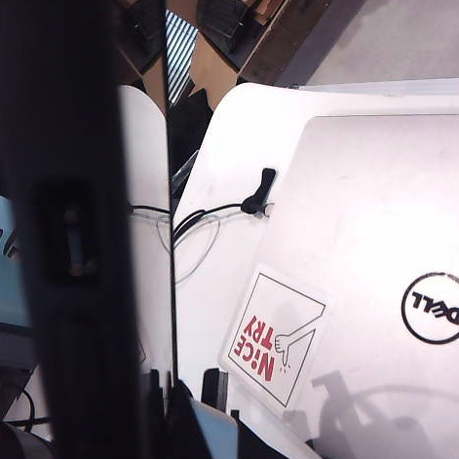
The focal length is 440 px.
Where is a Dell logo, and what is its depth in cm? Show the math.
Pixel: (437, 302)
Edges: (437, 273), (437, 343)
Span in pixels = 343 − 273 = 70 px
True span ≈ 3.8 cm
Depth = focal length × true span ÷ span in pixels = 440 × 3.8 ÷ 70 = 23.9 cm
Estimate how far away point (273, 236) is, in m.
0.374
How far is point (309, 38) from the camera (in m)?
1.574
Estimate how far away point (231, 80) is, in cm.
167.6
